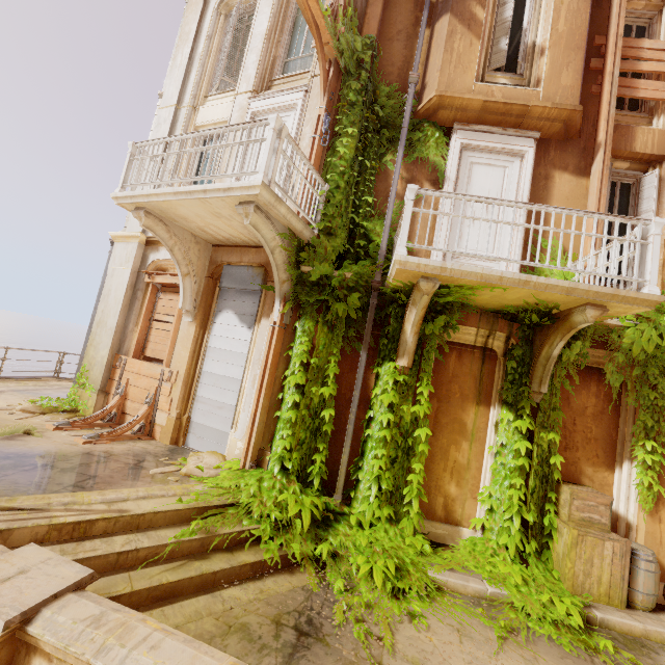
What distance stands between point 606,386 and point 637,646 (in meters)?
3.76

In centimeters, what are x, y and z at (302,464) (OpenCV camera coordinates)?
(-53, 236, 593)

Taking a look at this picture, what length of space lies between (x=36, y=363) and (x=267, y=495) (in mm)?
97985

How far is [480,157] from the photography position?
22.3 feet

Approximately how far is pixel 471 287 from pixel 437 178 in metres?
3.24

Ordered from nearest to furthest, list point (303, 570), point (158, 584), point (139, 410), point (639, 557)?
point (158, 584), point (303, 570), point (639, 557), point (139, 410)

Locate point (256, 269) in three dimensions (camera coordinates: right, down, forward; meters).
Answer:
(-1.67, -1.37, 7.26)

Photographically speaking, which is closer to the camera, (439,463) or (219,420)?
(439,463)

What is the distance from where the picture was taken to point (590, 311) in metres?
4.68

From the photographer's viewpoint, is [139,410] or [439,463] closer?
[439,463]

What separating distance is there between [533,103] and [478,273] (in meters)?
4.28

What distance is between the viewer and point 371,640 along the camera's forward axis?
11.9 ft

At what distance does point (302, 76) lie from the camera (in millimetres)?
7965

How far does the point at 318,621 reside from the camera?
3742 mm

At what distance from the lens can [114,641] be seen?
175 centimetres

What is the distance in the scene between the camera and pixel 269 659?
124 inches

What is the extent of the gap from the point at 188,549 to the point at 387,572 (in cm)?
264

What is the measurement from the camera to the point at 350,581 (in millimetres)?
4586

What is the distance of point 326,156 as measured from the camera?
269 inches

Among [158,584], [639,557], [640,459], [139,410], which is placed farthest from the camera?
[139,410]

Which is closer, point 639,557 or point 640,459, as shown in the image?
point 639,557

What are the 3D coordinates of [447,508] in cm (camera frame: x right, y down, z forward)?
(210, 322, 608)

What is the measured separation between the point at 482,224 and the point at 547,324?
2341 mm
